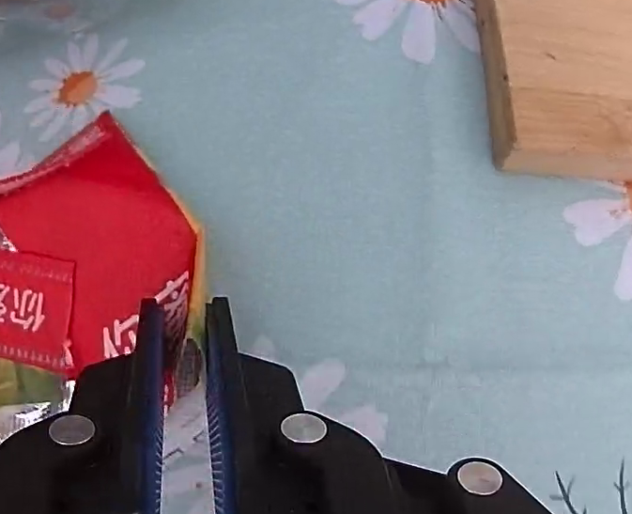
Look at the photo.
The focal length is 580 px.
Question: Depth reading at the surface at (338, 20)? Answer in a sentence.
Answer: The z-distance from the camera to the surface at (338, 20) is 165 mm.

Question: How far are the red wrapper at (80, 265) and the surface at (183, 457) from each other? Answer in a sentence.
Answer: Measured point to point, the red wrapper at (80, 265) and the surface at (183, 457) are 53 mm apart.

Question: Estimate the camera's range to the red wrapper at (80, 265). Answer in a sentence.
Answer: The red wrapper at (80, 265) lies at roughly 124 mm from the camera.

Question: Please tell me the depth of the surface at (142, 188) as seen from the camera. Tell me briefly.
Answer: The depth of the surface at (142, 188) is 133 mm.

Question: How long would a straight line from the surface at (142, 188) to the surface at (612, 39) be? Answer in a sentence.
Answer: A straight line from the surface at (142, 188) to the surface at (612, 39) would be 139 mm long.

